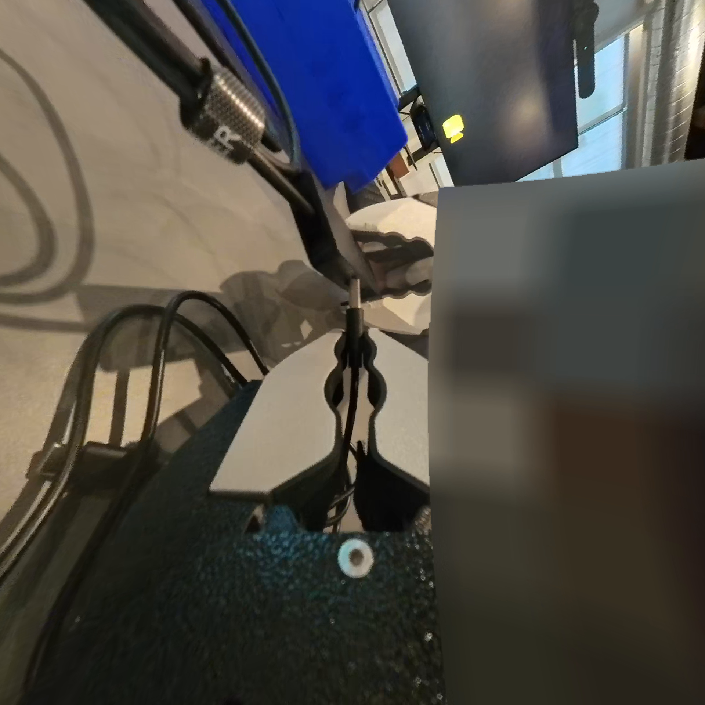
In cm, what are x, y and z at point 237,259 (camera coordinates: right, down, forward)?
(-6.9, -5.5, 17.6)

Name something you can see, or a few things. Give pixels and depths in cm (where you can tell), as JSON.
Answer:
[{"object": "metal ferrite", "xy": [228, 110], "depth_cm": 6.3}, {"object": "blue box", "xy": [324, 87], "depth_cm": 27.3}, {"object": "black USB cable", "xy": [353, 324]}, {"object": "hub", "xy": [328, 244], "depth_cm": 10.1}]

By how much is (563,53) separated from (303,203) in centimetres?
325.7

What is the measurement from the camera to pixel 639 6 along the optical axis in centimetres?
255.7

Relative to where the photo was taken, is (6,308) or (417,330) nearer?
(6,308)

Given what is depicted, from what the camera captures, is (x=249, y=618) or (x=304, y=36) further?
(x=304, y=36)

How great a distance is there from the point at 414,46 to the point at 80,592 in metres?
2.994

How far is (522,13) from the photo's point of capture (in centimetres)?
194.9

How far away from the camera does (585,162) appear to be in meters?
3.841

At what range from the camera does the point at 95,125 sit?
12.8 centimetres

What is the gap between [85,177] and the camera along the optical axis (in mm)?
117

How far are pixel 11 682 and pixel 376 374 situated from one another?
0.111 meters

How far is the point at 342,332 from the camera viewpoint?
0.398ft

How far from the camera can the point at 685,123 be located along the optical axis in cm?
281.7

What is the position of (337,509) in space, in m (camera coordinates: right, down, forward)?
(-0.009, 0.093, 0.175)

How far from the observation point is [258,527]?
2.37 inches

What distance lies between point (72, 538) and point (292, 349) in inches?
5.10

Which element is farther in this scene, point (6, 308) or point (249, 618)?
point (6, 308)
